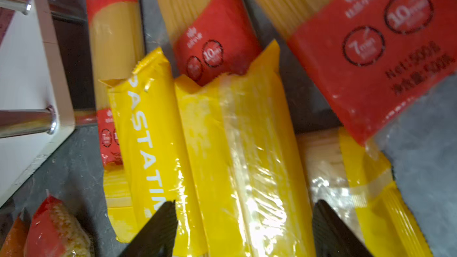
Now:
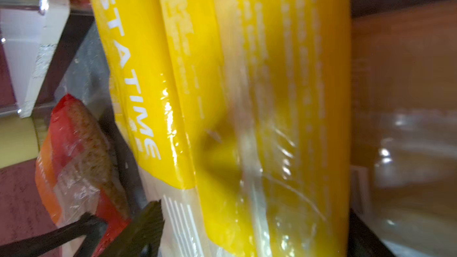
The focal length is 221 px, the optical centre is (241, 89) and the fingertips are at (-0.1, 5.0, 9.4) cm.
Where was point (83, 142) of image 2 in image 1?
[64, 243]
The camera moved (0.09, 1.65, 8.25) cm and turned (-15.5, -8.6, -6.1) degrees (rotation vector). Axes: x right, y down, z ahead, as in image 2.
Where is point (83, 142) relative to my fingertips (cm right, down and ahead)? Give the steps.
In image 1: (64, 243)
Lens distortion: small
With the camera's turn undone = (64, 243) rotated by (15.5, 8.6, 6.1) degrees = (120, 144)
Parallax in x = 120 - 83 = 37 px
Pixels from centre = 120 - 241 = -121 px
Depth = (focal length × move right - pixels from centre × move ahead) / parallax = (221 × 0.09 - (-121) × 8.25) / 37 = (19.89 - (-998.25)) / 37 = 1018.14 / 37 = 27.5 cm
Right of the camera ≈ -19.7 cm
Down from the camera ≈ 6.2 cm
Offset = (right, down, depth) - fingertips = (-19.7, 6.2, 27.5) - (-0.1, 5.0, 9.4) = (-19.6, 1.2, 18.1) cm
If I closed now, would that point be between the fingertips? no
